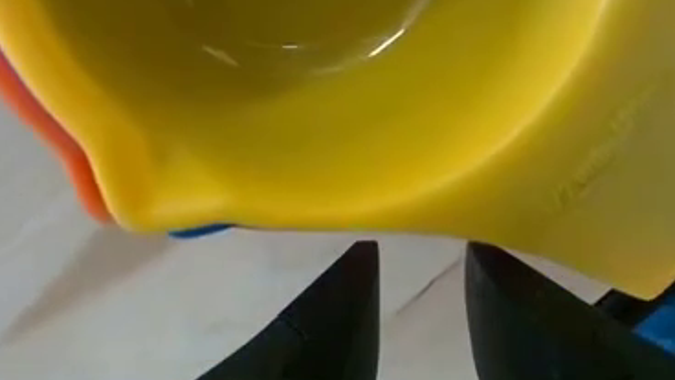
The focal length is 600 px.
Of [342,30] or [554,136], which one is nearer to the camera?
[554,136]

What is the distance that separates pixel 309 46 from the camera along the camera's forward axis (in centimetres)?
11.1

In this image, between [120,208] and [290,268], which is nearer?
[120,208]

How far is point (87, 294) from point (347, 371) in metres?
0.10

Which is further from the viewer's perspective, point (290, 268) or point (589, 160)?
point (290, 268)

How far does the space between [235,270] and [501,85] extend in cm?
9.4

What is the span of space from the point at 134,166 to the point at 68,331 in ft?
0.32

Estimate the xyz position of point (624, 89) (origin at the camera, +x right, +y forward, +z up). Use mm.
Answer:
(39, 77, 14)

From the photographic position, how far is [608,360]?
0.06m

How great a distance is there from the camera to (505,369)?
3.25 inches

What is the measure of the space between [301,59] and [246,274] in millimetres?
66

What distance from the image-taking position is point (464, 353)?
18.6 cm

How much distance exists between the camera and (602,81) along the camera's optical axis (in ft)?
0.24

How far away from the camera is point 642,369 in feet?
0.20

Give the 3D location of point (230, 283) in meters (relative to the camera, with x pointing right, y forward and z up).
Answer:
(-0.027, 0.155, -0.024)

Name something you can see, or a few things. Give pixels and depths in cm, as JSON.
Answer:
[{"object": "handle root", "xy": [591, 226], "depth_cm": 9.1}]

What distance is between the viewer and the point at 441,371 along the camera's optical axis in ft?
0.61

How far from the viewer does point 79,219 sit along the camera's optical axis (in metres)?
0.14
